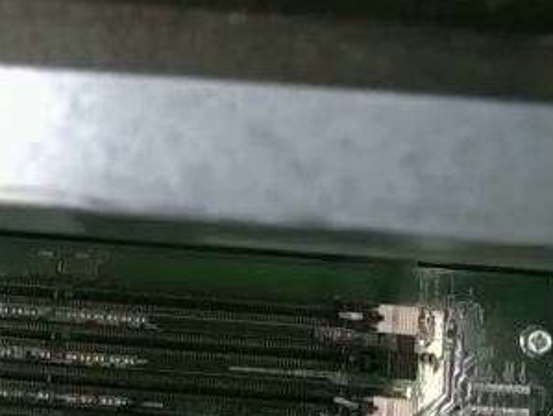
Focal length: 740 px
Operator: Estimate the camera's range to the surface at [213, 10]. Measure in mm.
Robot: Looks like 35 millimeters.
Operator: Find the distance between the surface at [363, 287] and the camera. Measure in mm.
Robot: Close to 187 millimeters.
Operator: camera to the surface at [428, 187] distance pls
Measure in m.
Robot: Roughly 0.036 meters from the viewpoint.
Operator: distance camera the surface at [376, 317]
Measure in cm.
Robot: I'd say 17.3 centimeters.
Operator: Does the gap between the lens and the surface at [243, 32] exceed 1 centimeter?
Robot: Yes.
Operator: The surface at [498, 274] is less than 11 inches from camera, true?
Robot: Yes.
